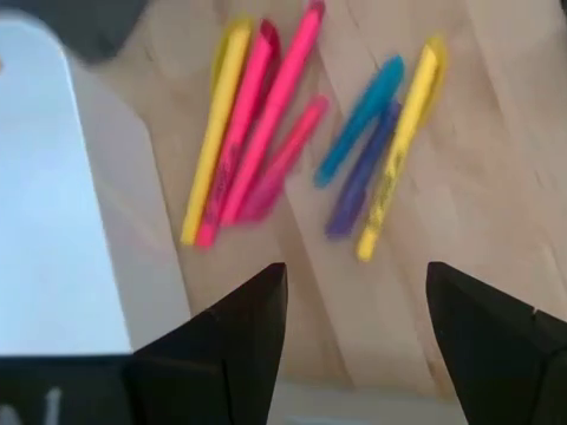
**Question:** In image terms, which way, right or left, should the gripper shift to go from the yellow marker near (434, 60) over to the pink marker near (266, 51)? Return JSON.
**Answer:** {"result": "left"}

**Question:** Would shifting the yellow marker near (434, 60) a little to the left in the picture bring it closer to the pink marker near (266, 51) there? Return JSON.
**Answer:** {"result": "yes"}

